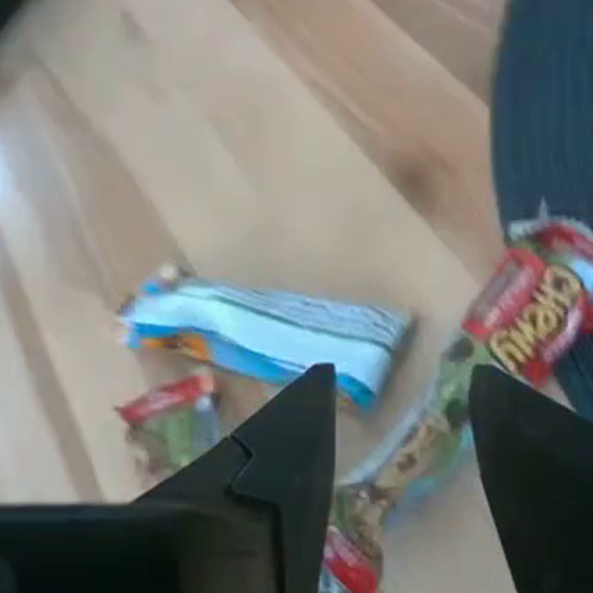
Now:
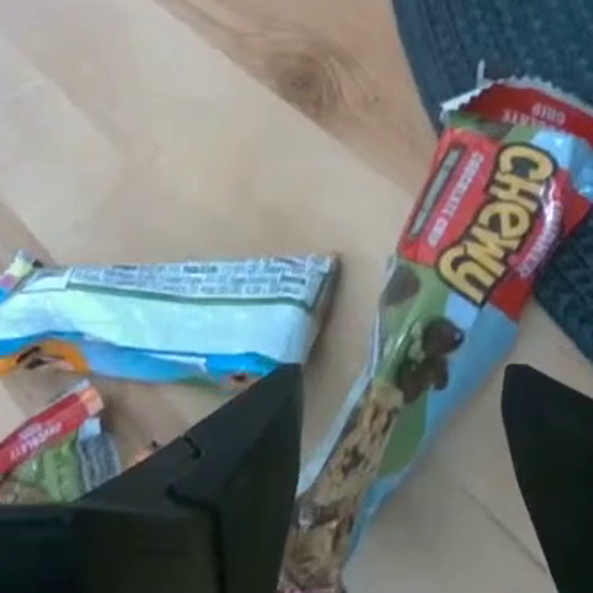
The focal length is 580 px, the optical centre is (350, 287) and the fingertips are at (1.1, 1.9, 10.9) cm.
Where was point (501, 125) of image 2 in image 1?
[551, 250]
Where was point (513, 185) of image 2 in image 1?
[550, 295]
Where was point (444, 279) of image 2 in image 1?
[491, 351]
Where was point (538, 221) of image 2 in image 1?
[563, 323]
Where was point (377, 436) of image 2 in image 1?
[426, 449]
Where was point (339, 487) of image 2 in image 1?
[396, 478]
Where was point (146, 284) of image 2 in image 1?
[271, 307]
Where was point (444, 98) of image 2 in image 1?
[514, 218]
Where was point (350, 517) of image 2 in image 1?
[395, 502]
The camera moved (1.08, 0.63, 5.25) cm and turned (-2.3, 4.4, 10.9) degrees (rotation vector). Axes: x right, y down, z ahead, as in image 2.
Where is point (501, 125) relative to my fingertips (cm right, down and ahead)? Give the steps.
Match in image 1: (551, 250)
Lens distortion: small
Corrected for the turn = (551, 250) rotated by (2.3, -4.4, -10.9) degrees = (491, 195)
Disparity in y = 195 - 125 = 70 px
Pixels from centre = 195 - 287 = -92 px
Depth = (focal length * move down - pixels from centre * move ahead) / disparity = (580 * 0.63 - (-92) * 5.25) / 70 = (365.4 - (-483)) / 70 = 848.4 / 70 = 12.1 cm
Right of the camera = (x - centre x) * depth / focal length = (501 - 350) * 12.1 / 580 = 3.2 cm
Down from the camera = (y - centre y) * depth / focal length = (125 - 287) * 12.1 / 580 = -3.4 cm
Offset = (right, down, depth) - fingertips = (3.2, -3.4, 12.1) - (1.1, 1.9, 10.9) = (2.1, -5.3, 1.2) cm
Between the fingers? no
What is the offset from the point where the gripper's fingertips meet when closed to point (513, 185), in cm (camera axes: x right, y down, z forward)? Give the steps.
Match in image 1: (550, 295)
Lens distortion: small
Corrected for the turn = (550, 295) rotated by (2.3, -4.4, -10.9) degrees = (498, 239)
Disparity in y = 239 - 185 = 54 px
Pixels from centre = 239 - 287 = -48 px
Depth = (focal length * move down - pixels from centre * move ahead) / disparity = (580 * 0.63 - (-48) * 5.25) / 54 = (365.4 - (-252)) / 54 = 617.4 / 54 = 11.4 cm
Right of the camera = (x - centre x) * depth / focal length = (513 - 350) * 11.4 / 580 = 3.2 cm
Down from the camera = (y - centre y) * depth / focal length = (185 - 287) * 11.4 / 580 = -2.0 cm
Offset = (right, down, depth) - fingertips = (3.2, -2.0, 11.4) - (1.1, 1.9, 10.9) = (2.1, -3.9, 0.5) cm
Between the fingers? no
